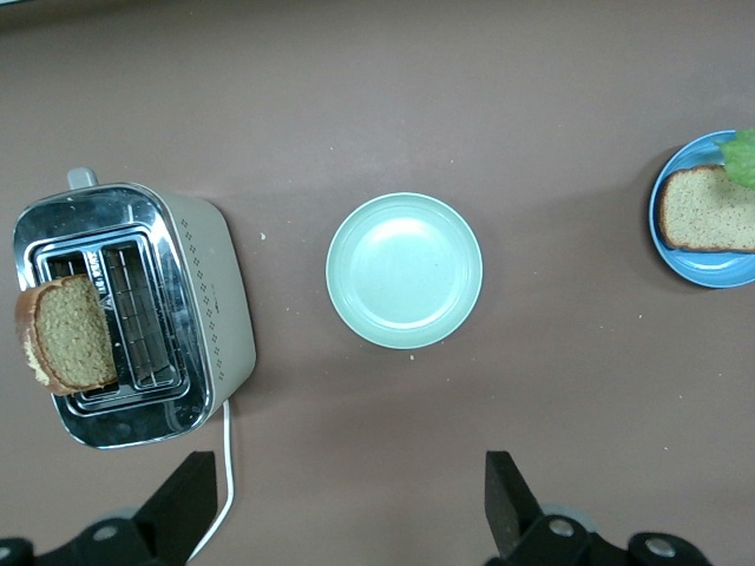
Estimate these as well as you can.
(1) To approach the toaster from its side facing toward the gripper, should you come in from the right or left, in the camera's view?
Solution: right
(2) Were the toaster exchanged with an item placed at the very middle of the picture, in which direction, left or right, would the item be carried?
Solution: left
